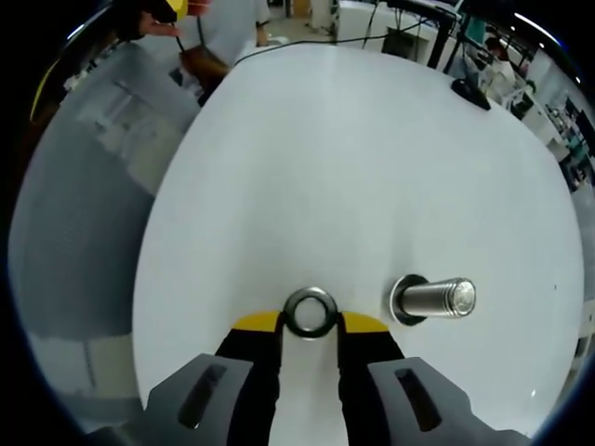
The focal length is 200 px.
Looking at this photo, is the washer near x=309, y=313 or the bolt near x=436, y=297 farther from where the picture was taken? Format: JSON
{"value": "washer"}
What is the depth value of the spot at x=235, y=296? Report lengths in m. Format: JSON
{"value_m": 0.126}
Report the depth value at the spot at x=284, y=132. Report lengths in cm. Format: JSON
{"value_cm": 17.5}
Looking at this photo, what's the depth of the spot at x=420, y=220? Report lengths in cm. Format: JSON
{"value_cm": 14.1}
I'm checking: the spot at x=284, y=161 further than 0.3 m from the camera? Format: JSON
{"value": false}
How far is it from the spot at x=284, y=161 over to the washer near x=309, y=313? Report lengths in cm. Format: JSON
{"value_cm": 12.2}
